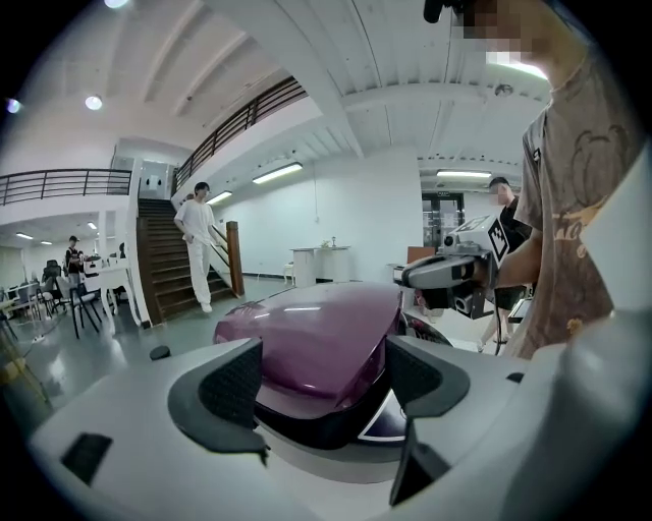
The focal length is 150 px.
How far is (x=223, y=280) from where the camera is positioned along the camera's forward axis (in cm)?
250.1

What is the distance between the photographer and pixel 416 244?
7.854 feet

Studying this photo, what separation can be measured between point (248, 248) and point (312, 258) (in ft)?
7.238

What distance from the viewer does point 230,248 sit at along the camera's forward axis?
230.5 centimetres

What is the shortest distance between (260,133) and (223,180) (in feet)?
6.491

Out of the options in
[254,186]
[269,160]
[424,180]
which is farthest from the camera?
[254,186]

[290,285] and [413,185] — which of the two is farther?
[290,285]

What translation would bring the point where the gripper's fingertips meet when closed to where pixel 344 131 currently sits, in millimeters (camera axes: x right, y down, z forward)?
(261, -1866, 1603)

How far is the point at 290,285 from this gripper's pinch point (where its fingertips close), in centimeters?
303.7

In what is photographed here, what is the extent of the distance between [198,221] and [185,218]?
17.6 cm

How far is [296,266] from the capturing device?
277.0 cm

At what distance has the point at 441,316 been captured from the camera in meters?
1.812

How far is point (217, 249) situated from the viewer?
2641 mm

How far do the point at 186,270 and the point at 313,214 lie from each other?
2.671 m

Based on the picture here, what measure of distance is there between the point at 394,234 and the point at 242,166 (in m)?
3.123

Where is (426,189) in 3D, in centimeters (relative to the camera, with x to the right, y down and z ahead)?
(275.0, -202.8, 351.1)

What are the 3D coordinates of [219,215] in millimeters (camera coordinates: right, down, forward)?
(-3436, -1598, 4323)

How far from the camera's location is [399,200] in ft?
7.828

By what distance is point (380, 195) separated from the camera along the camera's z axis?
8.197 feet

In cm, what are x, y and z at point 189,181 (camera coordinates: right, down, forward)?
(-341.8, -209.5, 287.1)

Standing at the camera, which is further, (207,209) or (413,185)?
(413,185)

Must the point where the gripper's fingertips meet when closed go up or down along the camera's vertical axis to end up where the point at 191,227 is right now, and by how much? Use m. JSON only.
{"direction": "up", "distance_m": 0.545}

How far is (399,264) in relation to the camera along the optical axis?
254.7 cm

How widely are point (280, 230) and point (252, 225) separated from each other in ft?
3.232

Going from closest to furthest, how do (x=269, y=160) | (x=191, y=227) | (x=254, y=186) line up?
1. (x=191, y=227)
2. (x=269, y=160)
3. (x=254, y=186)

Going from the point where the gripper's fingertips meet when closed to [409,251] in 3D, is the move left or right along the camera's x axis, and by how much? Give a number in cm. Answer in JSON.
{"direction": "right", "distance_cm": 140.8}
